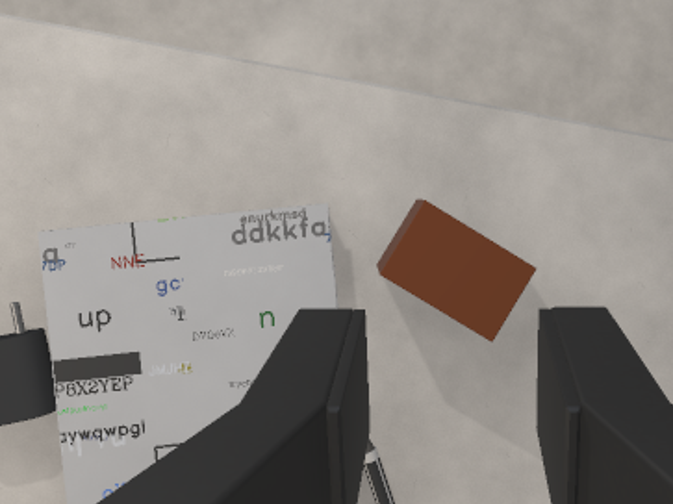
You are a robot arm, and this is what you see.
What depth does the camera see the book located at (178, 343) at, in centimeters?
About 42.8 cm.
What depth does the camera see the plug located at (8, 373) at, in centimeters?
About 42.7 cm.
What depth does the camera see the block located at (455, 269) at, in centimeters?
About 39.0 cm.
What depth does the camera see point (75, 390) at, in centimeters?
About 43.0 cm.
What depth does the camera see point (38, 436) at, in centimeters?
About 45.5 cm.
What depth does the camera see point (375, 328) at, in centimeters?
About 44.7 cm.
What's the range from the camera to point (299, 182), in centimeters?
About 44.2 cm.
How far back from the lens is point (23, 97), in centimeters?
About 44.2 cm.
